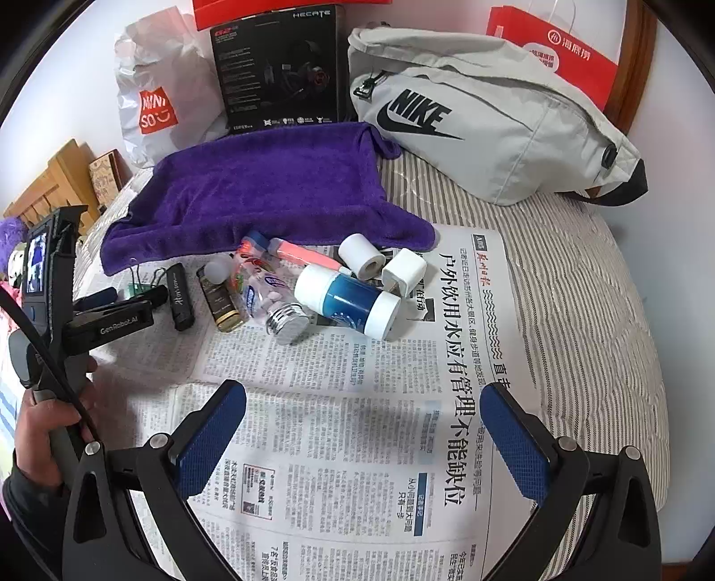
Which is nearest the camera out of the newspaper at (x=357, y=447) and the clip at (x=133, y=288)?
The newspaper
Am I right that pixel (x=454, y=346) is closer to the camera than pixel (x=291, y=261), or not?
Yes
Need to know the nearer one: pixel (x=453, y=438) or pixel (x=245, y=358).
Pixel (x=453, y=438)
dist pixel (x=245, y=358) to the newspaper at (x=357, y=447)?
About 109 millimetres
How far is it from pixel (x=490, y=487) over to the clip at (x=133, y=288)?
About 382 millimetres
